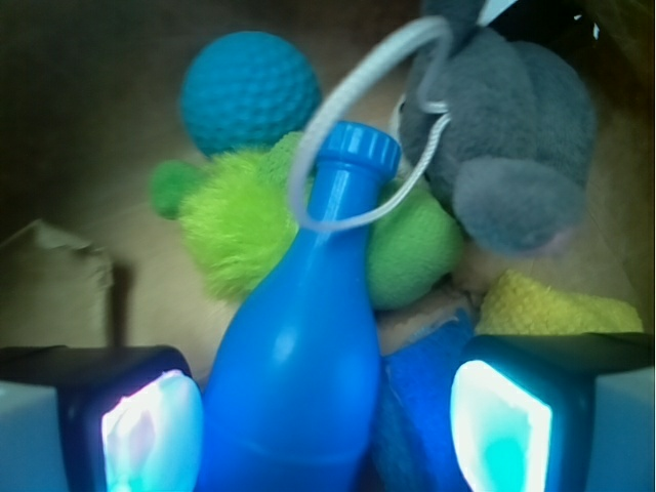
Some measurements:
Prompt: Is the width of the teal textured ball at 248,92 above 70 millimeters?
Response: no

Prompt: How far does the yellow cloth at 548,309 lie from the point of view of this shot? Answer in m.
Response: approximately 0.078 meters

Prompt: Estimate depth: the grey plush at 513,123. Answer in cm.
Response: approximately 6.1 centimeters

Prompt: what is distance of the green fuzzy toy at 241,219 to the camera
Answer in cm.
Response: approximately 7.4 centimeters

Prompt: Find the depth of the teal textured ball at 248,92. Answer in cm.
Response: approximately 8.3 centimeters

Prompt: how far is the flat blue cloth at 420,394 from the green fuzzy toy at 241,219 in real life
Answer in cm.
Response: approximately 5.3 centimeters

